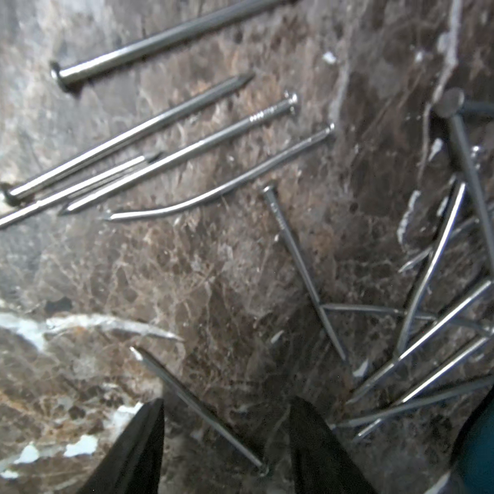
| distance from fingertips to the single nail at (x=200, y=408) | 1.6 cm |
